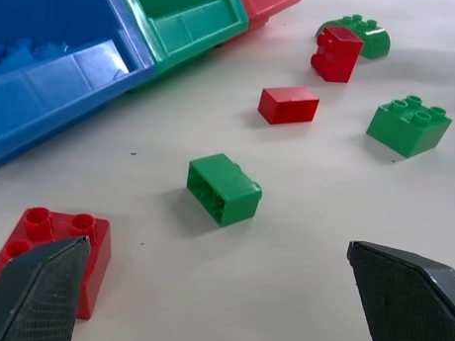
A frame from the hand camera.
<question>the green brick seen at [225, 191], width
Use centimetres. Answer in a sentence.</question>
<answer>Measured across, the green brick seen at [225, 191] comes to 2.2 cm.</answer>
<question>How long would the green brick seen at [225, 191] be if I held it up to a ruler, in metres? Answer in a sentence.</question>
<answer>The estimate for the length of the green brick seen at [225, 191] is 0.035 m.</answer>
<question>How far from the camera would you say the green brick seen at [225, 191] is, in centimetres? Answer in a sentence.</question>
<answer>The camera sees the green brick seen at [225, 191] at a depth of 16.4 cm.</answer>
